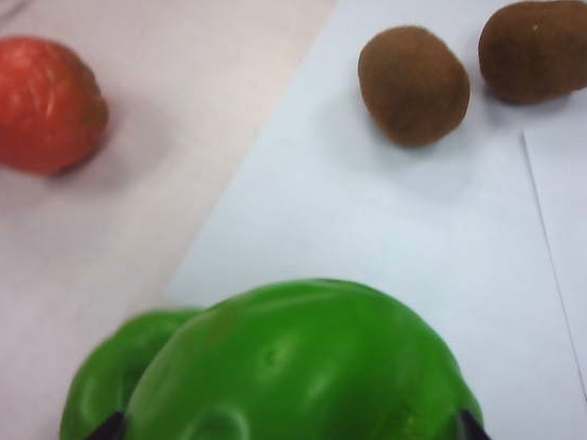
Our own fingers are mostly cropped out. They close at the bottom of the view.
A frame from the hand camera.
To reach the table apple at column 106, row 376, the hand has to go left.
Measured along the approach axis, the fingertips are short of the table apple at column 106, row 376 by 2.4 inches.
Before approaching the held apple at column 298, row 391, the arm must first move 0.1 inches to the right and 0.7 inches up.
